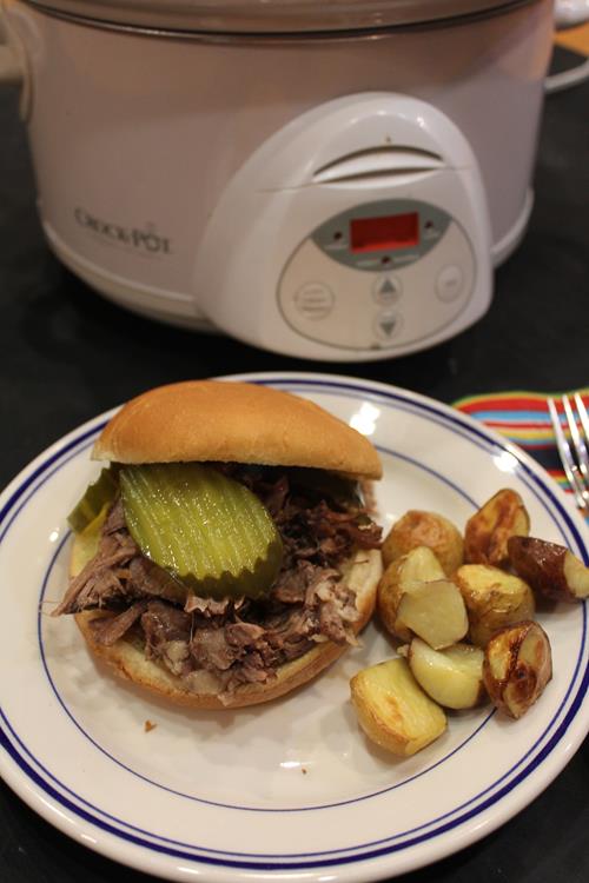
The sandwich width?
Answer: About 11.2 centimetres across.
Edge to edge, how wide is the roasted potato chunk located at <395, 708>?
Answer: My estimate is 3.4 centimetres.
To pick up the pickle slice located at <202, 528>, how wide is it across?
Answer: 4.0 centimetres
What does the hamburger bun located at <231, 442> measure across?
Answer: Probably around 11.0 centimetres.
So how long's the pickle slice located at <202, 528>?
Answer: around 6.7 centimetres
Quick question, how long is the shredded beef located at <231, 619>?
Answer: I'd guess 11.9 centimetres.
